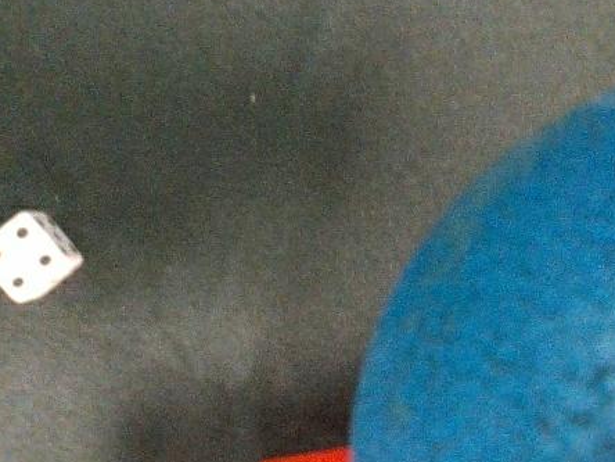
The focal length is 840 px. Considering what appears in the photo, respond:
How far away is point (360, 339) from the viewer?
21.7cm

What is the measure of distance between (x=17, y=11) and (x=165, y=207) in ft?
0.206

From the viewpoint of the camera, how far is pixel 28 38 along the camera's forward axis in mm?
217

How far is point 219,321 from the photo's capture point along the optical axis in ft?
0.713

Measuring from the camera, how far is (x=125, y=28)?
0.711 ft

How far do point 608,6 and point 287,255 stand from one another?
0.337 ft

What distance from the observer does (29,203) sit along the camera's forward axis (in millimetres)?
218

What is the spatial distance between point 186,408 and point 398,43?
0.355ft

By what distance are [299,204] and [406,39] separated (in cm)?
5.0

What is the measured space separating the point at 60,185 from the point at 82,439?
0.215 feet

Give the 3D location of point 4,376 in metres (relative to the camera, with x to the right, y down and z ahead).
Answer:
(-0.078, 0.037, 0.218)

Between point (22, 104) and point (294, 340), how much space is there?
0.304ft

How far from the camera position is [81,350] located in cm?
21.8

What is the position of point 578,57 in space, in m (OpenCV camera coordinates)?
(0.068, -0.044, 0.215)

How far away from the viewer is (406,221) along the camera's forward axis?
0.216 meters

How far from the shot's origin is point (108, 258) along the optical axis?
218 millimetres

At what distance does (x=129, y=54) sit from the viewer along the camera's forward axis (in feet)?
0.711

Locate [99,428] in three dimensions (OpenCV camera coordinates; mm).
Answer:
(-54, 51, 218)
